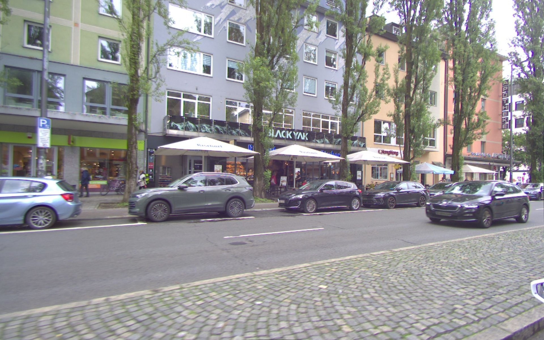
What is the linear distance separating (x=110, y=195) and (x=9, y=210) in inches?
359

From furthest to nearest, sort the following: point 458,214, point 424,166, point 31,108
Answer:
point 424,166, point 31,108, point 458,214

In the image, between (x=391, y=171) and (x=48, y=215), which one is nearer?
(x=48, y=215)

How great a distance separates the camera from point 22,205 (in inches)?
298

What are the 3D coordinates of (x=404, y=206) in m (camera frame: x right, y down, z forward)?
(6.77, 1.74, 14.48)

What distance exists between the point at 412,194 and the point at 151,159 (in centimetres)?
1678

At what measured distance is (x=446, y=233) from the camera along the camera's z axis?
24.0ft

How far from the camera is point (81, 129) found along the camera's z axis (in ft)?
55.1

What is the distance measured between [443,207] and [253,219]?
6.49 meters

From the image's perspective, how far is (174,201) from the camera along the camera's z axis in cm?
949

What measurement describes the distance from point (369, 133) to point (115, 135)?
23307 mm

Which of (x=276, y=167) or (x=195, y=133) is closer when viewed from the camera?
(x=195, y=133)

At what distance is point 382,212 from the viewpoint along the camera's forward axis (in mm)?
12029

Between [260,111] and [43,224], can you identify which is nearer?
[43,224]

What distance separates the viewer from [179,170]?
884 inches

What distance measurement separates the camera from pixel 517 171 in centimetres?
5525

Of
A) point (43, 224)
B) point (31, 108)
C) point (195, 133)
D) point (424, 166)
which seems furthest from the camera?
point (424, 166)

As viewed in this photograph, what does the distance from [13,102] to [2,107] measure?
2741 millimetres

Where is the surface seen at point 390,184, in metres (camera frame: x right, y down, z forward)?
(6.97, 0.75, 16.73)

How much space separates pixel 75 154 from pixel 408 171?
24751 mm

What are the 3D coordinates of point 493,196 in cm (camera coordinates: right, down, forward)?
(723, 77, 920)

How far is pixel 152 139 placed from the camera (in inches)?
753

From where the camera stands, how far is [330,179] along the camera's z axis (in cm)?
2869
